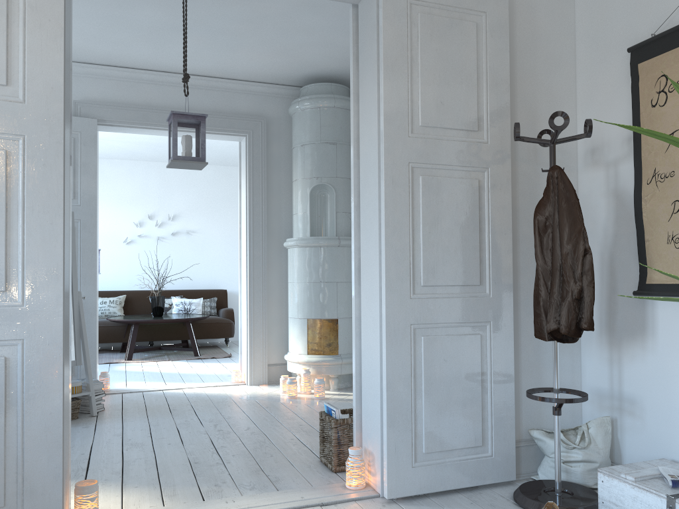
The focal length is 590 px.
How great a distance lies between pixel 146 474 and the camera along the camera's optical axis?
295 centimetres

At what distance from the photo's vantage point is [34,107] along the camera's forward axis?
2.09 meters

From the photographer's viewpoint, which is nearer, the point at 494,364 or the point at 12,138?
the point at 12,138

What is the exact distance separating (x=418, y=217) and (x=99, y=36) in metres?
3.18

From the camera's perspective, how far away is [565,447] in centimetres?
272

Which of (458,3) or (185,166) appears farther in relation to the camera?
(185,166)

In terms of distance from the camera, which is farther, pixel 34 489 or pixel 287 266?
pixel 287 266

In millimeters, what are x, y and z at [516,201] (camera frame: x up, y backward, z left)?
(317, -2905, -876)

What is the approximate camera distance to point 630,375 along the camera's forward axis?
107 inches

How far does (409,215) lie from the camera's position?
2607 millimetres

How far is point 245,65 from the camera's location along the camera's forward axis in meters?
5.05

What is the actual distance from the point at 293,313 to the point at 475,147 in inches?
114

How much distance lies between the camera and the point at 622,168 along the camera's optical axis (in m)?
2.77

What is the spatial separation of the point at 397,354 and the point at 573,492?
96cm

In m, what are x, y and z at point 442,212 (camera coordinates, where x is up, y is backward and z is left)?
(0.24, -2.66, -0.47)

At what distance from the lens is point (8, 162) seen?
205 centimetres

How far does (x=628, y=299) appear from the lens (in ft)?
8.98

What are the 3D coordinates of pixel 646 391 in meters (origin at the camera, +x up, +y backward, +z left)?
(-0.57, -2.64, -1.38)

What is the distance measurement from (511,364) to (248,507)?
1.34 meters

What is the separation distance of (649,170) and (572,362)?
102cm

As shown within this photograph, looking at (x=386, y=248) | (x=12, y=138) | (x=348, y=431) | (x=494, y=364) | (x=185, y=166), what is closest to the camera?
(x=12, y=138)

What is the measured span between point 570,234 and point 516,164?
2.02 feet

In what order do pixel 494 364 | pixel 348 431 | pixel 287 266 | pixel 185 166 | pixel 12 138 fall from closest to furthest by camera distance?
pixel 12 138 < pixel 494 364 < pixel 348 431 < pixel 185 166 < pixel 287 266
